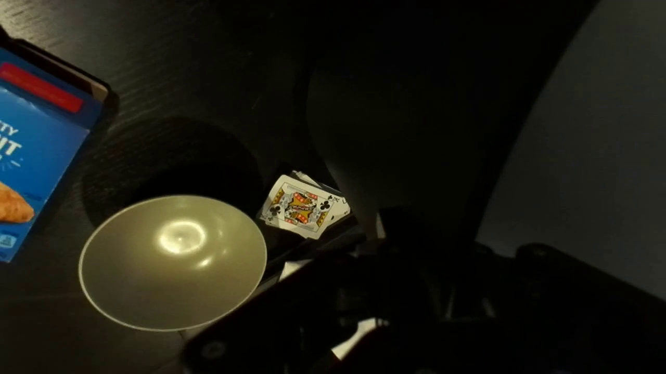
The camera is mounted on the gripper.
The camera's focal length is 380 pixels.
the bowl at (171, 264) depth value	417 mm.
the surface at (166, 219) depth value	382 mm.
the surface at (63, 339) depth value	436 mm.
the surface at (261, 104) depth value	378 mm.
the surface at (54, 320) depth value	419 mm.
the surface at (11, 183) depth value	298 mm.
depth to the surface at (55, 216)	363 mm.
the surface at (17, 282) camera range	382 mm.
